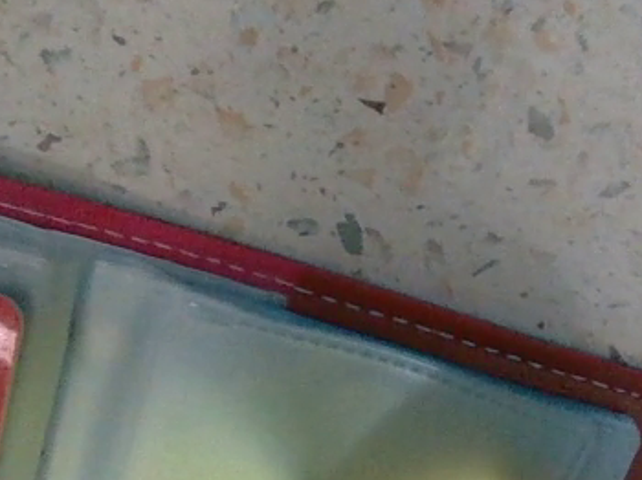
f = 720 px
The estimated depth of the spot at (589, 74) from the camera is 8 centimeters.
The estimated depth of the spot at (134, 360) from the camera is 9 centimeters.
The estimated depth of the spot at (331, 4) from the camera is 8 centimeters.
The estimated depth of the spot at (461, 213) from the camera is 9 centimeters.
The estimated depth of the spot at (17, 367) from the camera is 9 centimeters.
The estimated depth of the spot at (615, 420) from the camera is 9 centimeters.
